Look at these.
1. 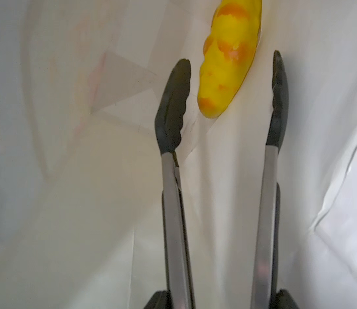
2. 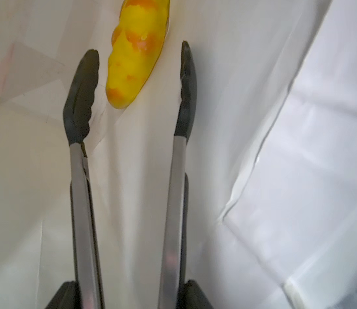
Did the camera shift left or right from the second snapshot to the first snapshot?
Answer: left
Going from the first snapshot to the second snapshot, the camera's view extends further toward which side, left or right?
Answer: right
